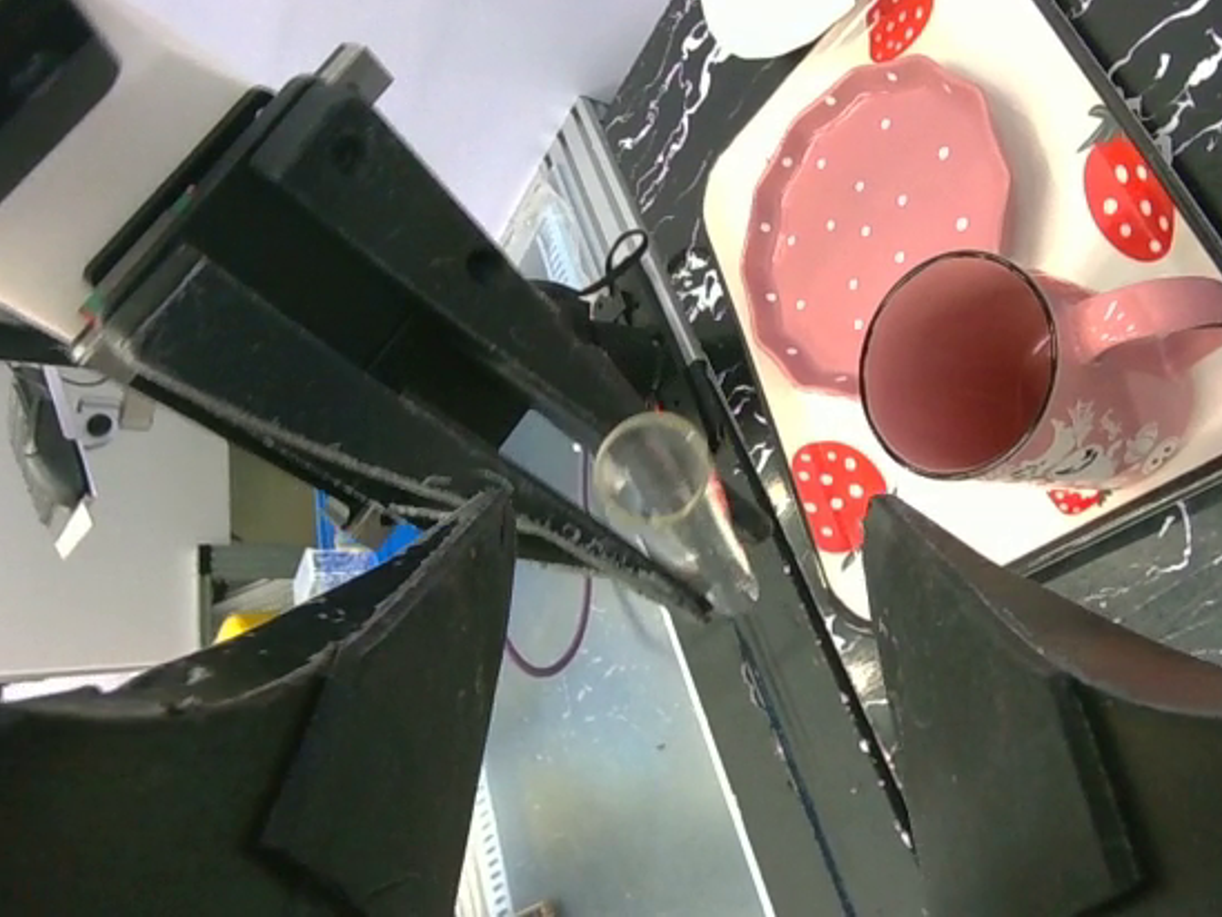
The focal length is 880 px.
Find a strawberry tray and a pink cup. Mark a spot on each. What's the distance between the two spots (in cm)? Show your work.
Strawberry tray: pixel (1009, 125), depth: about 45.1 cm
Pink cup: pixel (1004, 372), depth: about 37.6 cm
Gap in the image plane: about 13.3 cm
Depth gap = 45.1 - 37.6 = 7.5 cm
Total distance = sqrt(gap in the image plane^2 + depth gap^2) = sqrt(13.3^2 + 7.5^2) = 15.3 cm
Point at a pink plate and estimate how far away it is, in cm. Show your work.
Location: (884, 176)
Edges: (754, 329), (982, 97)
Apparent size = sqrt((982 - 754)^2 + (329 - 97)^2) = 325 px
Actual size: about 19.3 cm
Distance = focal length * actual size / apparent size = 880 * 19.3 / 325 = 52.3 cm
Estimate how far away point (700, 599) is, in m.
0.181
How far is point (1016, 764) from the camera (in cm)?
7.8
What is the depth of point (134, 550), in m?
2.161
